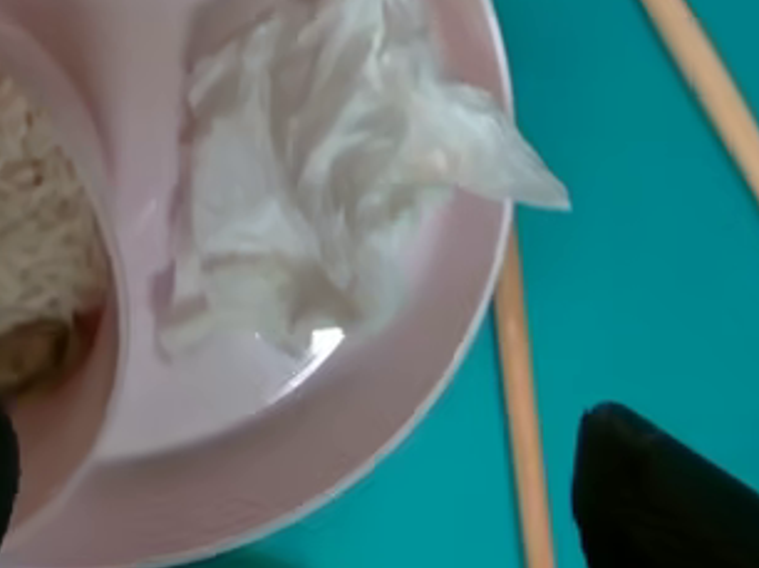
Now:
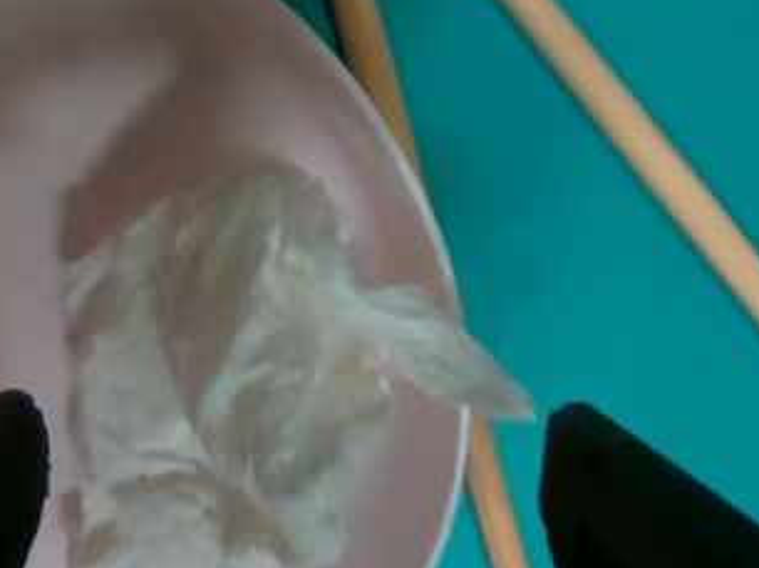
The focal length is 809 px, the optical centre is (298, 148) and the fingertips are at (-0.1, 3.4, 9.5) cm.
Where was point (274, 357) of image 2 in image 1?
[372, 127]
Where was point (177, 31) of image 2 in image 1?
out of view
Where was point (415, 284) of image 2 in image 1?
[482, 88]
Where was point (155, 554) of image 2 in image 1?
[233, 320]
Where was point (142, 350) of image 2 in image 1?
[252, 133]
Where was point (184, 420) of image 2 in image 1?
[277, 199]
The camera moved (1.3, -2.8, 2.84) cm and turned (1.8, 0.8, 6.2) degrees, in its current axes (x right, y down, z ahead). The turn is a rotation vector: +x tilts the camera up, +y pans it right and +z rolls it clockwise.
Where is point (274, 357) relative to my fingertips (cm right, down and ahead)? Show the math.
Match in image 1: (372, 127)
Lens distortion: small
Without the rotation = (372, 127) rotated by (-1.8, -0.8, -6.2) degrees = (359, 145)
Parallax in y = 145 − 357 = -212 px
Pixels from centre = 145 − 148 = -3 px
Depth = (focal length × move down − pixels from centre × move ahead) / parallax = (809 × (-2.8) − (-3) × 2.84) / (-212) = (-2265.2 − (-8.52)) / (-212) = -2256.68 / (-212) = 10.6 cm
Right of the camera = (x − centre x) × depth / focal length = (274 − 298) × 10.6 / 809 = -0.3 cm
Down from the camera = (y − centre y) × depth / focal length = (357 − 148) × 10.6 / 809 = 2.7 cm
Offset = (right, down, depth) − fingertips = (-0.3, 2.7, 10.6) − (-0.1, 3.4, 9.5) = (-0.2, -0.7, 1.1) cm
Between the fingers? maybe
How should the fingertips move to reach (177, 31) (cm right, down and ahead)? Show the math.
Match in image 1: out of view, so can't triangulate
Depth by eye ≈ 11.9 cm
Right of the camera = (x − centre x) × depth / focal length = (177 − 298) × 11.9 / 809 = -1.8 cm
Down from the camera = (y − centre y) × depth / focal length = (31 − 148) × 11.9 / 809 = -1.7 cm
Offset = (right, down, depth) − fingertips = (-1.8, -1.7, 11.9) − (-0.1, 3.4, 9.5) = (-1.7, -5.1, 2.4) cm
Between the fingers? no
